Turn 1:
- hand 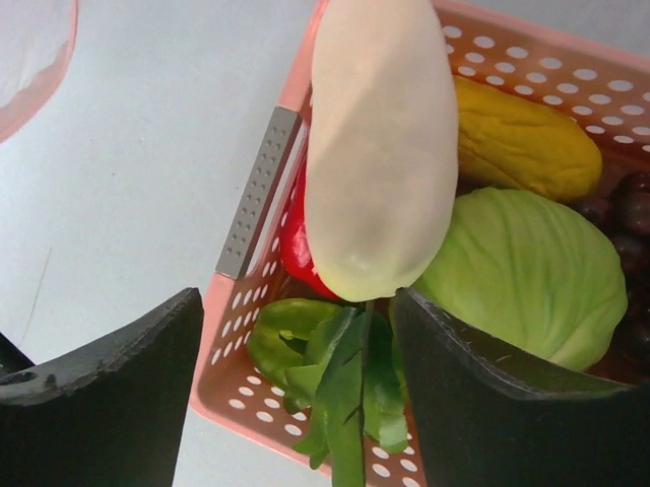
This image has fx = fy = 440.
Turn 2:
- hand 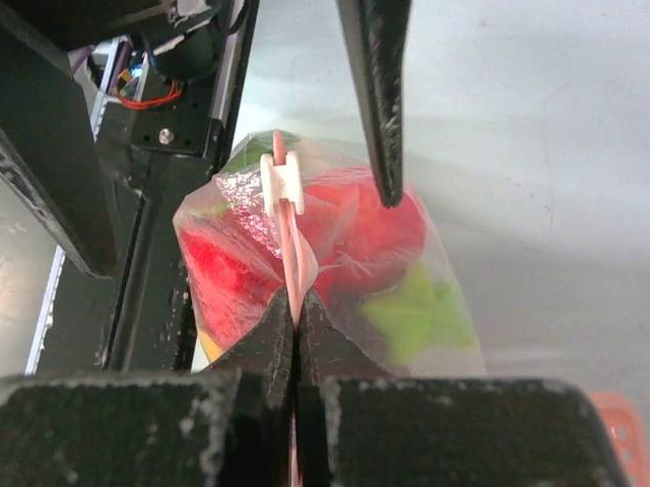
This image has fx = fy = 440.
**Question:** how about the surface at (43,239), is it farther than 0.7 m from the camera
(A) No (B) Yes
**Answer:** (A)

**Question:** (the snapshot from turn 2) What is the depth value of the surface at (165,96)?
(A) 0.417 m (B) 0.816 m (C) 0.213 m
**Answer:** (A)

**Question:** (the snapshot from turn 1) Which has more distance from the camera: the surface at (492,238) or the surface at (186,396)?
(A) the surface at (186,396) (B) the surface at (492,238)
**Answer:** (B)

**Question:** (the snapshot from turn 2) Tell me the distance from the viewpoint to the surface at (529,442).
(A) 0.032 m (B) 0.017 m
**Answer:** (A)

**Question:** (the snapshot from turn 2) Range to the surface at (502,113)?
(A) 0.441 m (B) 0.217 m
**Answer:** (A)

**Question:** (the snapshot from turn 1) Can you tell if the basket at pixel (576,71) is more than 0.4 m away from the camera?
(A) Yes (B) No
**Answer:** (B)

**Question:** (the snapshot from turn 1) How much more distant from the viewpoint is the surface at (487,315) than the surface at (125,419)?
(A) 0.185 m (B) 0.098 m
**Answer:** (B)

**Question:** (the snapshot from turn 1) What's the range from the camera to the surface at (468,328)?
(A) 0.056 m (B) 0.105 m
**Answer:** (B)

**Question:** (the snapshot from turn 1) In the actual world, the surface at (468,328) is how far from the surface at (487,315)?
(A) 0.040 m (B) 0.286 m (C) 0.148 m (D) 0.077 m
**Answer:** (D)

